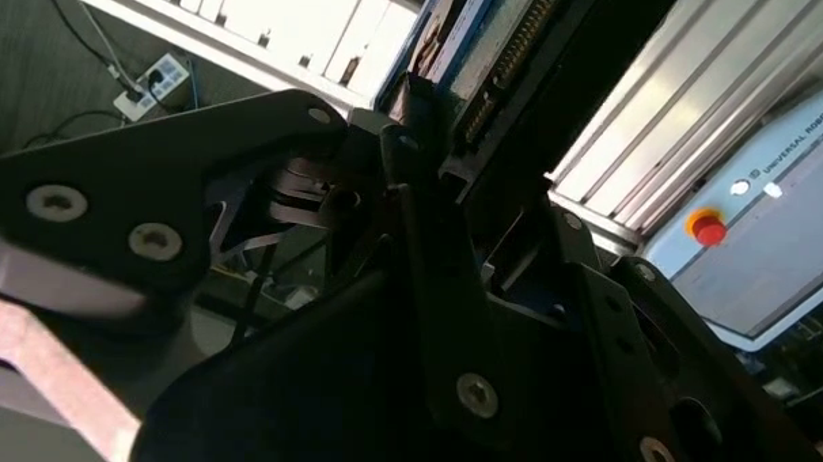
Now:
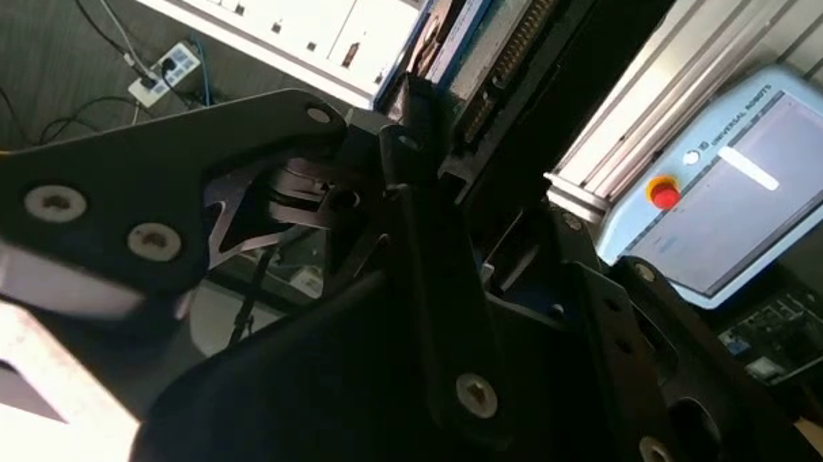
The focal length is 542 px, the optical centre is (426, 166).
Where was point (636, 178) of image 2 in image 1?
[674, 209]
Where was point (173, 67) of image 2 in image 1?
[160, 79]
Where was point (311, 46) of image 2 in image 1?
[304, 62]
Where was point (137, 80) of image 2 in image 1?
[123, 93]
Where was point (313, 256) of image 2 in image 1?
[308, 275]
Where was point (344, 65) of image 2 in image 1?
[342, 83]
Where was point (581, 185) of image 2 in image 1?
[610, 216]
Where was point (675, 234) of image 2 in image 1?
[717, 272]
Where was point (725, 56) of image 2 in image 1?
[780, 72]
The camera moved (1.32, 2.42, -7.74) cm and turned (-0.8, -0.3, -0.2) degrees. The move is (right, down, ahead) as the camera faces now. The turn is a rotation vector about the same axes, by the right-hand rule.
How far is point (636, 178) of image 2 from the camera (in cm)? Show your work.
Same point in image 1: (674, 209)
Lens distortion: small
Without the rotation = (674, 209) rotated by (0.8, 0.3, 0.2) degrees = (677, 202)
Disparity in x = 677 - 636 = 41 px
Pixels from centre = 677 - 426 = 251 px
Depth = (focal length * move right - pixels from centre * move ahead) / disparity = (542 * 1.32 - 251 * (-7.74)) / 41 = (715.44 - (-1942.74)) / 41 = 2658.18 / 41 = 64.8 cm
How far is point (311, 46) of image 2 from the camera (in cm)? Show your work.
Same point in image 1: (304, 62)
Lens distortion: small
Without the rotation = (304, 62) rotated by (0.8, 0.3, 0.2) degrees = (307, 54)
Disparity in y = 54 - 46 = 8 px, too small to triangulate
Estimated depth ~ 57.5 cm
